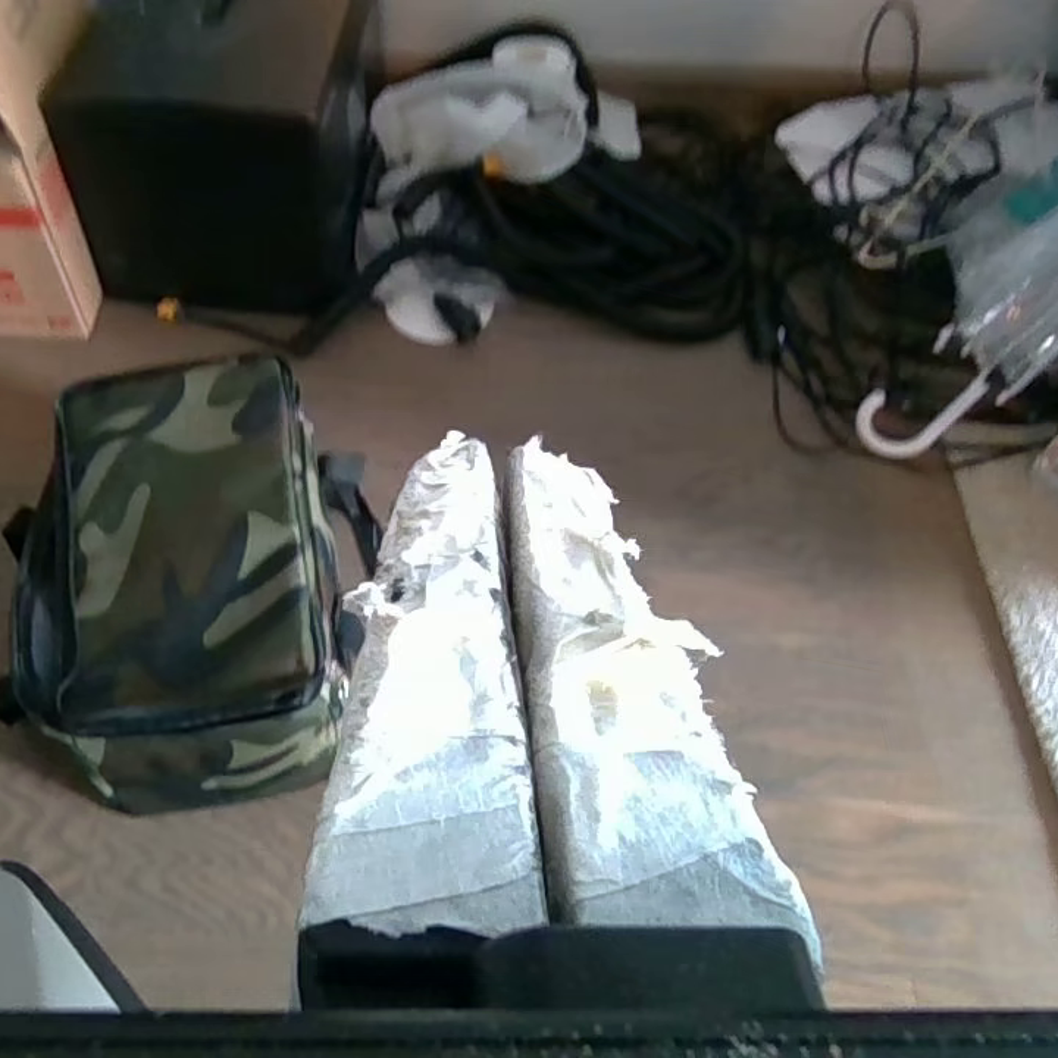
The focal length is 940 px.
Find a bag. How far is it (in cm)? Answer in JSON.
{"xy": [185, 651], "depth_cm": 64.6}
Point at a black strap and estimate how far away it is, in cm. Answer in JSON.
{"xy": [343, 465], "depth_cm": 81.5}
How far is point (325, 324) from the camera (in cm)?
101.2
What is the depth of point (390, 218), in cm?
105.2
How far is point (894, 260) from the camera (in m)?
0.985
